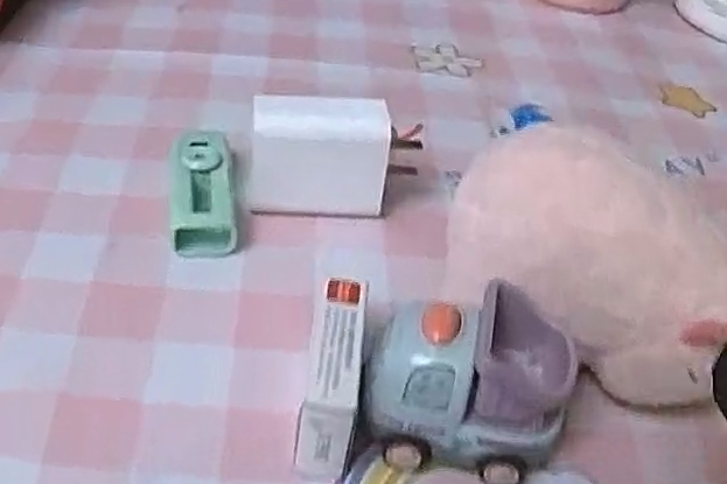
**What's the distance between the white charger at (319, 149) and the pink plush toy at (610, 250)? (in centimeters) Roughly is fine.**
12

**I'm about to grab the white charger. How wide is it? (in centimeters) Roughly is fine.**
5

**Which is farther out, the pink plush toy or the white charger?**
white charger

